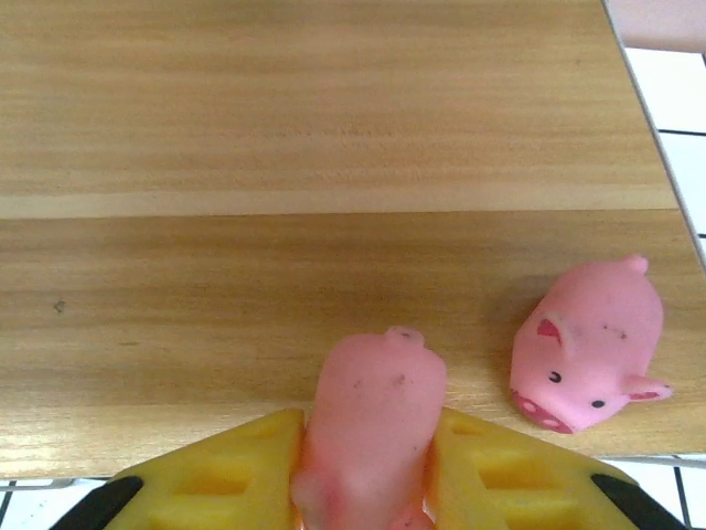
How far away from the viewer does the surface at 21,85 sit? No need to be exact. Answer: Looks like 166 millimeters.
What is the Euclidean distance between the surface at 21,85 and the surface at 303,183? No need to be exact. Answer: It comes to 119 millimeters.
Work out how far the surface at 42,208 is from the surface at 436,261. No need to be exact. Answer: Looks like 133 millimeters.
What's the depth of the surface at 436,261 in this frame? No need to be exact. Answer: Around 141 millimeters.
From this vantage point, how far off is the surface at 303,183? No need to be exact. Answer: Estimated at 152 millimeters.
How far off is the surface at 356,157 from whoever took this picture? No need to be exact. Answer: Somewhere near 156 millimeters.
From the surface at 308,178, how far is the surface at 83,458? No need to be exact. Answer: I'd say 107 millimeters.
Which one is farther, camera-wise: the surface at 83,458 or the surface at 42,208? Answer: The surface at 42,208 is further away.
